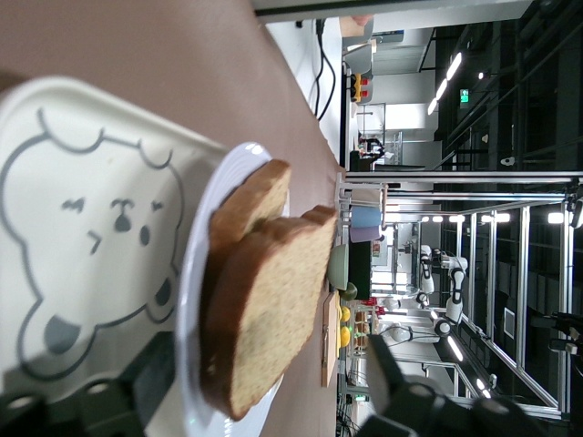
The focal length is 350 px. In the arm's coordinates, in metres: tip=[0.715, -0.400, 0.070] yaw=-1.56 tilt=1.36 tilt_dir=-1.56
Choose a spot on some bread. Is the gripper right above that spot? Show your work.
Bread: pixel (258, 327)
Spot straight below the gripper: (224, 351)
Error right in the picture ≈ 0.021 m
Error up in the picture ≈ 0.005 m
Picture right, in the arm's axes = (cos(yaw), sin(yaw)) = (cos(-1.56), sin(-1.56)) = (0.011, -1.000)
Picture up, in the arm's axes = (-sin(yaw), cos(yaw)) = (1.000, 0.011)
Move = error right × picture right + error up × picture up = 0.021 × (0.011, -1.000) + 0.005 × (1.000, 0.011) = (0.005, -0.021) m
Goal = tip + move = (0.715, -0.400) + (0.005, -0.021) = (0.720, -0.421) m
Distance to move = √(0.005² + (-0.021)²) = 0.022 m
Lined up (within 0.02 m)? 0.022 ≥ 0.02, so no
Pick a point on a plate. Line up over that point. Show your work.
Plate: pixel (203, 421)
Spot straight below the gripper: (224, 351)
Error right in the picture ≈ 0.008 m, after correcting for the viewing angle (in raw pixels, the point is left of the landing spot)
Error up in the picture ≈ -0.043 m
Picture right, in the arm's axes = (cos(yaw), sin(yaw)) = (cos(-1.56), sin(-1.56)) = (0.011, -1.000)
Picture up, in the arm's axes = (-sin(yaw), cos(yaw)) = (1.000, 0.011)
Move = error right × picture right + error up × picture up = 0.008 × (0.011, -1.000) + (-0.043) × (1.000, 0.011) = (-0.043, -0.008) m
Goal = tip + move = (0.715, -0.400) + (-0.043, -0.008) = (0.672, -0.408) m
Distance to move = √((-0.043)² + (-0.008)²) = 0.044 m
Already lined up (within 0.02 m)? 0.044 ≥ 0.02, so no
